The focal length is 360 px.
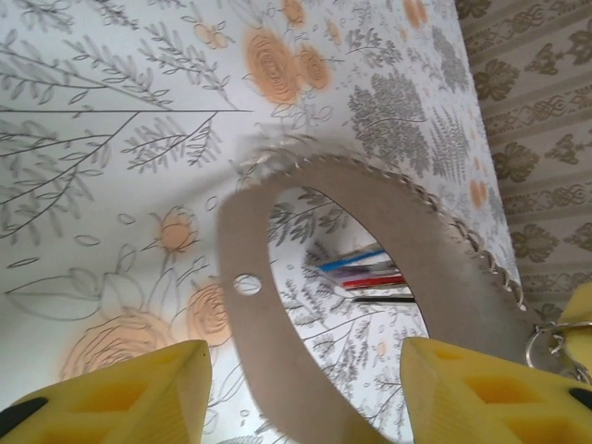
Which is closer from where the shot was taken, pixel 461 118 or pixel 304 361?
pixel 304 361

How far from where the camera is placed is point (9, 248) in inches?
4.22

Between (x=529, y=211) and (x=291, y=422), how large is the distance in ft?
1.949

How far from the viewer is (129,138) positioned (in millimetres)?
141

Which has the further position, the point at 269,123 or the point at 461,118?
the point at 461,118

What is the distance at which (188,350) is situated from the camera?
82 millimetres

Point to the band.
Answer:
(265,333)

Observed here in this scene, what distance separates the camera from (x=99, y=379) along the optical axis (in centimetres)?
7.0

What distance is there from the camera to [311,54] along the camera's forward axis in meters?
0.244

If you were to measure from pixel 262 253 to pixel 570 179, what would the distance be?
0.588m

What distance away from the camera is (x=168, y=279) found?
0.469 feet

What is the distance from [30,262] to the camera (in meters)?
0.111

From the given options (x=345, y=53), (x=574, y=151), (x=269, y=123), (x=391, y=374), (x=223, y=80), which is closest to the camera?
(x=223, y=80)

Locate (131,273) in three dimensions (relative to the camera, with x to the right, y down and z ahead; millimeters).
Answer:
(-62, 19, 133)

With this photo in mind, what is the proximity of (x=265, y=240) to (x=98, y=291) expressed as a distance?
8.2cm

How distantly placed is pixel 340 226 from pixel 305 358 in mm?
87

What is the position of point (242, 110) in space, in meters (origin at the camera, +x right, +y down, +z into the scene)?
(-0.029, -0.058, 0.188)

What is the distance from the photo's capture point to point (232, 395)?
15.5 centimetres
